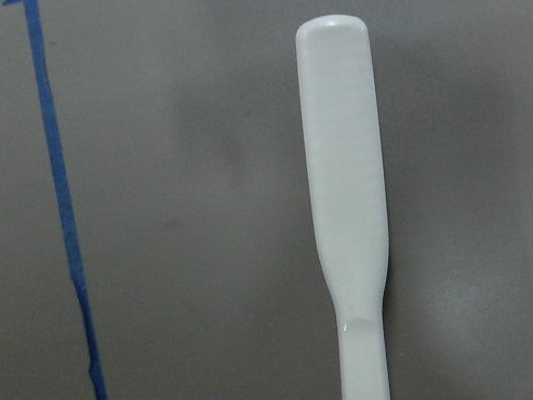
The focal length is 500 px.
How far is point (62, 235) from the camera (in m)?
0.334
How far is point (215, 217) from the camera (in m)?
0.324
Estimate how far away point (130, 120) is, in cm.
32.9
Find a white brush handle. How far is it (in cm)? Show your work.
Position in the image: (334, 53)
Edges: (312, 212), (385, 205)
Span in pixels = sqrt((385 - 312)^2 + (212 - 205)^2) = 73 px
Actual span: about 3.9 cm
Depth = focal length * actual span / span in pixels = 500 * 3.9 / 73 = 26.7 cm
